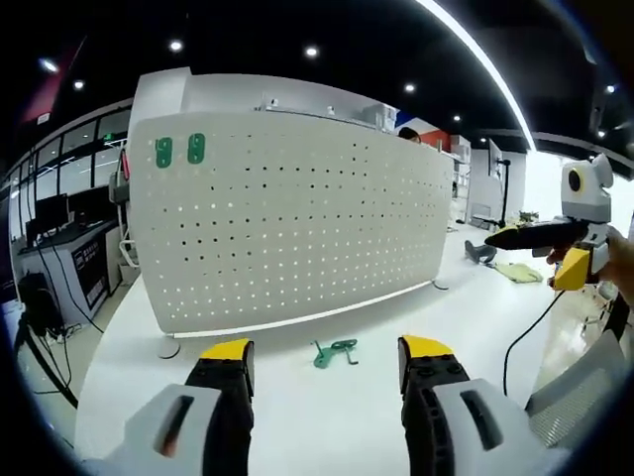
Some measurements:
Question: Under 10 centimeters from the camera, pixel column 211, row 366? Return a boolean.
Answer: true

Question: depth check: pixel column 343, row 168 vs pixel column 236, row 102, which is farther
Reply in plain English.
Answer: pixel column 236, row 102

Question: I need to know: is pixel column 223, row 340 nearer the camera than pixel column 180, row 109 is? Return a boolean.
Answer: true

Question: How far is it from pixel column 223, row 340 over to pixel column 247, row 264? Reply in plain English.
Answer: Roughly 15.0 centimeters in a straight line.

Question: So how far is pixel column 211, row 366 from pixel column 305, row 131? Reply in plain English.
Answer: Somewhere around 32.0 centimeters.

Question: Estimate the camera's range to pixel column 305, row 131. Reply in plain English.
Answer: It's roughly 29.4 centimeters from the lens.

